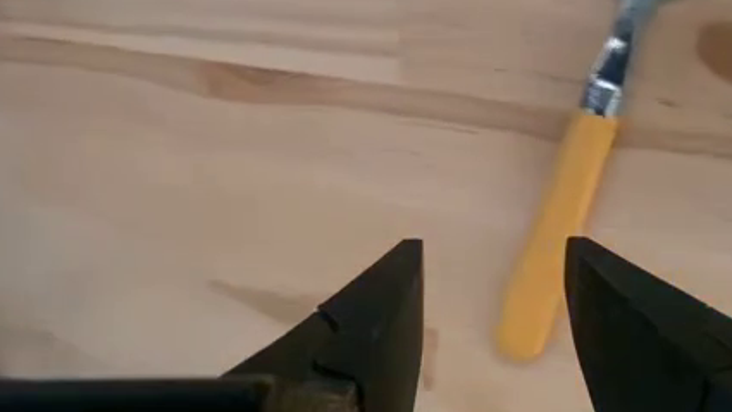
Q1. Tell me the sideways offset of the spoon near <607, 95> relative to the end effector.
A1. Right: 1.4 in

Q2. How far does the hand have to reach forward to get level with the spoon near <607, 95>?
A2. 2.6 in

